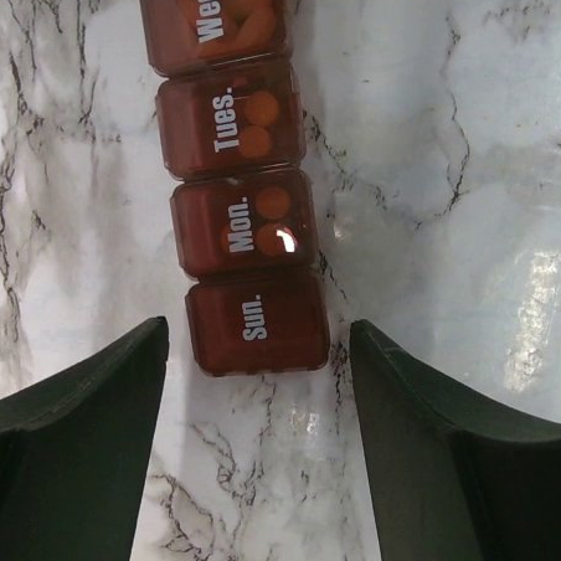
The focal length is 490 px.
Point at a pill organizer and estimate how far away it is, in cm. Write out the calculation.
Location: (230, 113)
Endpoints: (173, 176), (302, 157)
Apparent size = √((302 - 173)² + (176 - 157)²) = 130 px
Actual size ≈ 3.7 cm
Depth = focal length × actual size / apparent size = 490 × 3.7 / 130 = 13.9 cm
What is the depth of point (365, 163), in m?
0.147
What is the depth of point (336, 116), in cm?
14.7
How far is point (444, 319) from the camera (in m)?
0.147
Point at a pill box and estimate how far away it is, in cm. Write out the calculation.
Location: (210, 15)
Endpoints: (145, 26), (286, 7)
Apparent size = √((286 - 145)² + (26 - 7)²) = 142 px
Actual size ≈ 3.9 cm
Depth = focal length × actual size / apparent size = 490 × 3.9 / 142 = 13.5 cm
